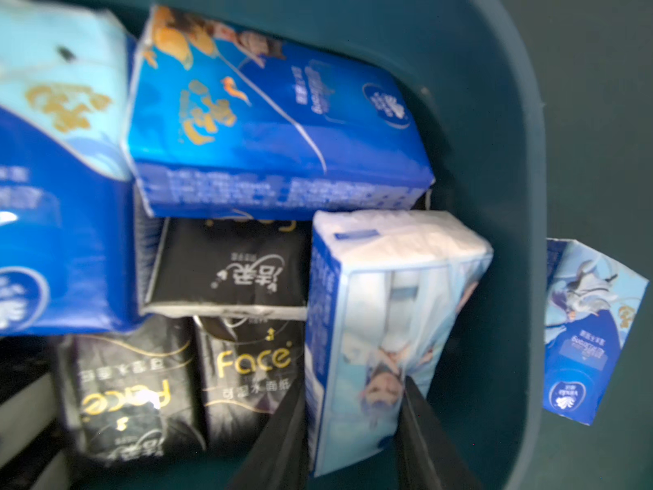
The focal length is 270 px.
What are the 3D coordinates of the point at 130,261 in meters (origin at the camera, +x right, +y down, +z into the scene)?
(-0.051, 0.004, 0.075)

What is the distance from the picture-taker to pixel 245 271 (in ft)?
0.272

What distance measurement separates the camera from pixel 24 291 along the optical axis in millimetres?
67

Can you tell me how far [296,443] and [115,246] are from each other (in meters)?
0.070

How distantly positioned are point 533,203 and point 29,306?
0.132 meters

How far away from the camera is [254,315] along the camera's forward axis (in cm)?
8.4

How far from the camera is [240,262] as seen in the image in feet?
0.274

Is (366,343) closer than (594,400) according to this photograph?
Yes

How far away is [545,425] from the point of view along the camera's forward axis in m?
0.157

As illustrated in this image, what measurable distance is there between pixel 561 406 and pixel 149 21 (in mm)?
208

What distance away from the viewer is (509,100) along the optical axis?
2.86 inches

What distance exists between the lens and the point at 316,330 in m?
0.077

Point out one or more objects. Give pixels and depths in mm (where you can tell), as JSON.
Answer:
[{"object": "box wall", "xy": [493, 170]}, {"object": "light-blue pack", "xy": [374, 319], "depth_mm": 72}]

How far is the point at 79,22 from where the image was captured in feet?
0.228

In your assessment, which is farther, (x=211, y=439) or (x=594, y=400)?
(x=594, y=400)

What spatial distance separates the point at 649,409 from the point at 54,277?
11.95 inches

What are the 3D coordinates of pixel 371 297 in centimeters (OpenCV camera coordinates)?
(1.2, 1.2, 7.0)
